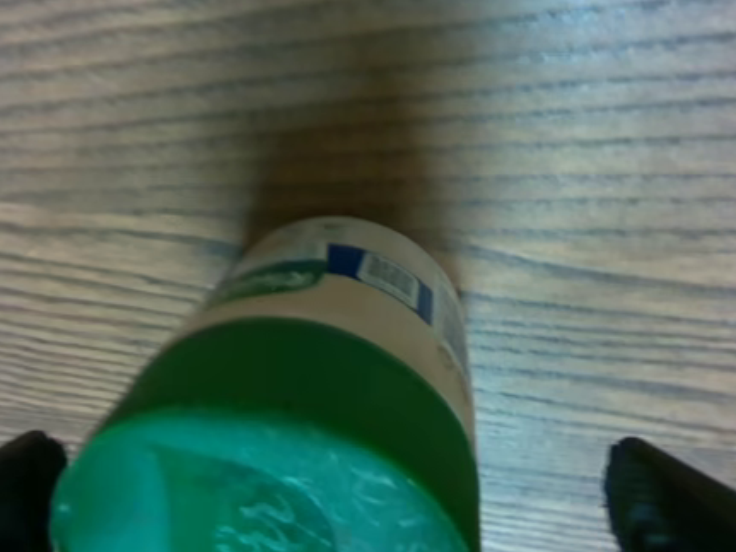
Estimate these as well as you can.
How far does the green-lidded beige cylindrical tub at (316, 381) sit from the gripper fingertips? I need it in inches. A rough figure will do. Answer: 1 inch.
